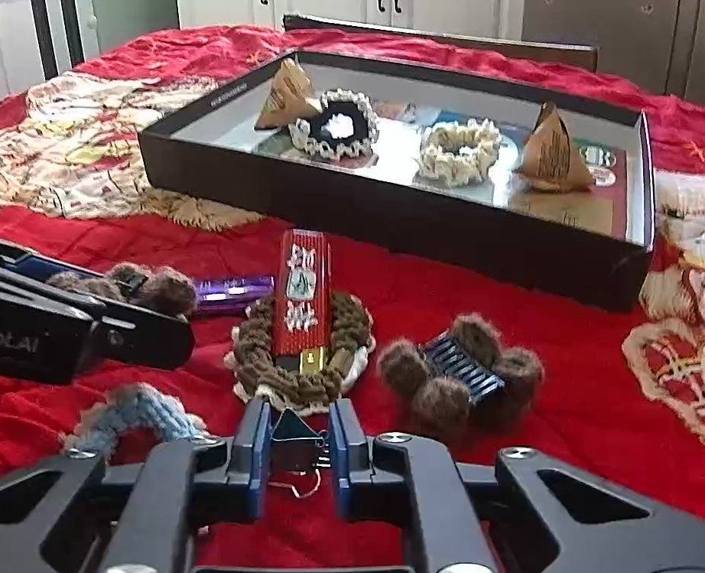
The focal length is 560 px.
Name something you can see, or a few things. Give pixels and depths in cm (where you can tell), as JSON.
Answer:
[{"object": "brown scrunchie", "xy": [305, 383], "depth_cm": 21.2}, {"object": "red box", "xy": [303, 291], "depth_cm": 25.2}, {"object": "blue scrunchie", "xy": [137, 414]}, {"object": "fuzzy clip", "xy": [152, 284], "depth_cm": 19.8}, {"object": "small dark-teal binder clip", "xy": [294, 448], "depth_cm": 13.2}]

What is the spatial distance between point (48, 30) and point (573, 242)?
1.939 meters

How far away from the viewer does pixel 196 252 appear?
309mm

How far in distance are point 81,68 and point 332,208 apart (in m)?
0.488

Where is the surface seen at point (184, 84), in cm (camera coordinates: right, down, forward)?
(-16.9, -20.8, 54.1)

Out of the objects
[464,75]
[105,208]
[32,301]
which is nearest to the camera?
[32,301]

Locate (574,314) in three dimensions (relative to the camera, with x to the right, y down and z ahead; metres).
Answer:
(0.111, 0.014, 0.269)

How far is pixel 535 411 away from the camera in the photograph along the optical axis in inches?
8.73

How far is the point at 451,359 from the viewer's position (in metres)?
0.213

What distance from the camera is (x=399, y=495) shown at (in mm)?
90

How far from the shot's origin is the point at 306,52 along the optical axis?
494mm

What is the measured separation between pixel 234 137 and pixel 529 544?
0.398m

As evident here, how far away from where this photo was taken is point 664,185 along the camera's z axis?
0.380 m

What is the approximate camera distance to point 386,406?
224 mm

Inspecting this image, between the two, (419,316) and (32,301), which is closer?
(32,301)

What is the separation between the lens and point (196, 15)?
2.000 metres

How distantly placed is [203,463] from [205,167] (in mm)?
276

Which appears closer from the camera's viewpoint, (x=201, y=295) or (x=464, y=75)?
(x=201, y=295)
